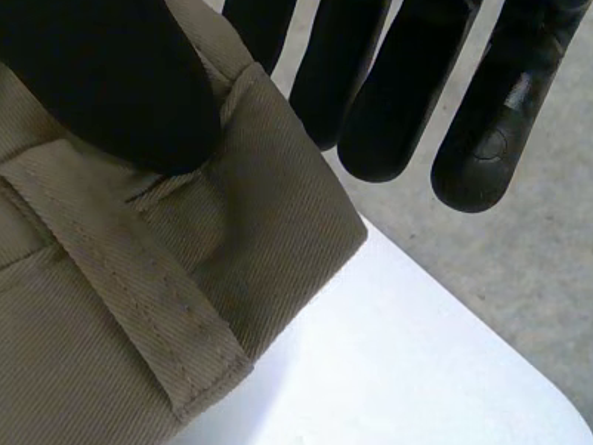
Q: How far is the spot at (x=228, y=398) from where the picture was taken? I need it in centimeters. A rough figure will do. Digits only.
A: 26
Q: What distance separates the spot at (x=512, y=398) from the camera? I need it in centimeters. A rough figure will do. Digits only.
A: 50
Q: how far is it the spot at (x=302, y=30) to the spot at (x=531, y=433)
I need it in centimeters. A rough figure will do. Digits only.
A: 42
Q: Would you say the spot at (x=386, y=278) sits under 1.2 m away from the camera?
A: Yes
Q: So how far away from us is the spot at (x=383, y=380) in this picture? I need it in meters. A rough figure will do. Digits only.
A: 0.36
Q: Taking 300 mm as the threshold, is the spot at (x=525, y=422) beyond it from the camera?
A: Yes
